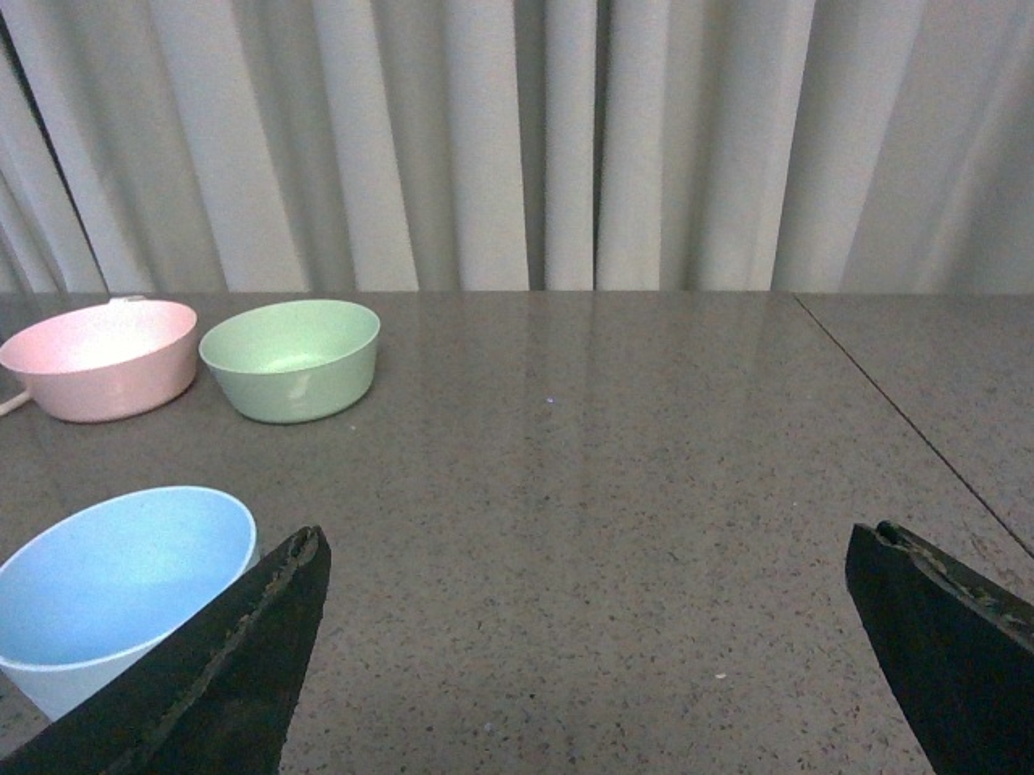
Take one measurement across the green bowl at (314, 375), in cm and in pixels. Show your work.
Physical size ≈ 11.1 cm
Opposite edges: (205, 361), (374, 361)
Size in the image = 374 - 205 = 169 px
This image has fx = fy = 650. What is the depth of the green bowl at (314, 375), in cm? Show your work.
Distance = focal length × physical size / size in the image = 650 × 11.1 / 169 = 42.7 cm
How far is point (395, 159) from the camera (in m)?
0.581
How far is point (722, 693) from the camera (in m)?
0.248
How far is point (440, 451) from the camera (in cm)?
39.5
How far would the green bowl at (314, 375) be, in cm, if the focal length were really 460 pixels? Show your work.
Distance = focal length × physical size / size in the image = 460 × 11.1 / 169 = 30.2 cm
